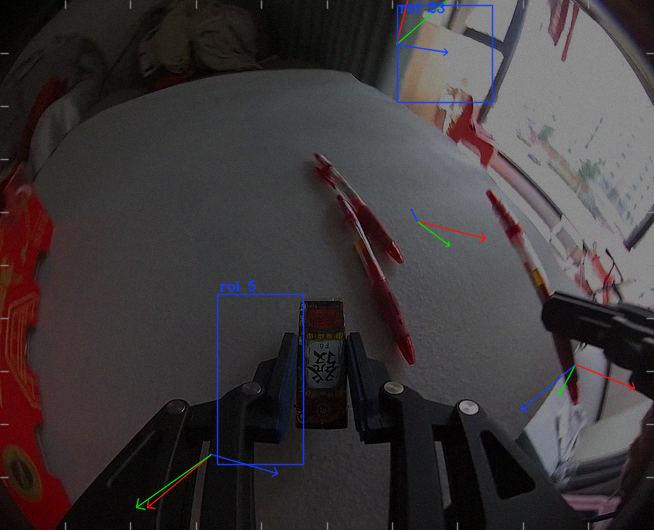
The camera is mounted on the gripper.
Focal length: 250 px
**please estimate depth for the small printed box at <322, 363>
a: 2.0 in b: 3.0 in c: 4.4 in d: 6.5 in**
c: 4.4 in

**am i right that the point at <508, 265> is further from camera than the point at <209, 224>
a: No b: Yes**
b: Yes

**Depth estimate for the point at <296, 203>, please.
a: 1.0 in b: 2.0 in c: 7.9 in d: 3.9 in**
c: 7.9 in

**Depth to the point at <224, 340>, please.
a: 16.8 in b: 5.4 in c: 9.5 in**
b: 5.4 in

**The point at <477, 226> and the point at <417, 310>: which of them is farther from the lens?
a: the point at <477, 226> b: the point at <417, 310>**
a: the point at <477, 226>

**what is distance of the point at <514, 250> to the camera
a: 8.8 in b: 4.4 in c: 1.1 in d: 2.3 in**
a: 8.8 in

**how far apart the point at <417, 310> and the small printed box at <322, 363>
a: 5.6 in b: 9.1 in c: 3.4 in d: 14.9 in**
c: 3.4 in

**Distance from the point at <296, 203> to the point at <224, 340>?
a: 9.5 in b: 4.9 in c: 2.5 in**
b: 4.9 in

